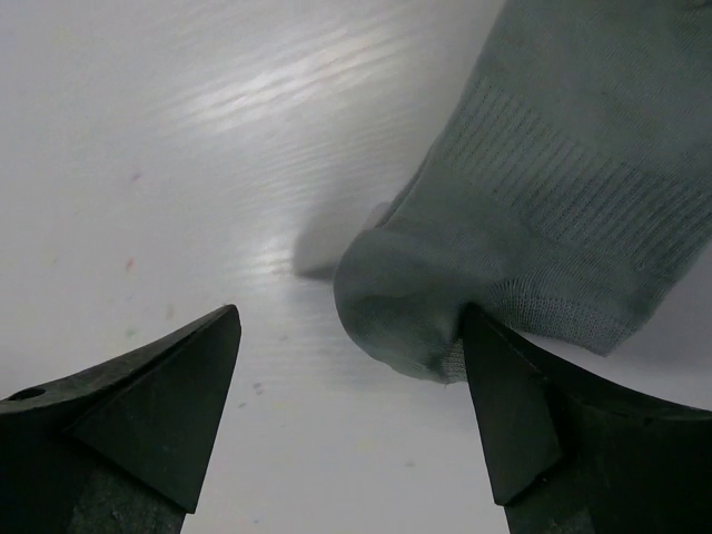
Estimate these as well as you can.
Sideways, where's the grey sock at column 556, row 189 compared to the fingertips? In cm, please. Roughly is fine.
right by 6

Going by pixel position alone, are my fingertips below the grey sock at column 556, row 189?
yes

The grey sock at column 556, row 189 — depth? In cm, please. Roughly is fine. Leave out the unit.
12

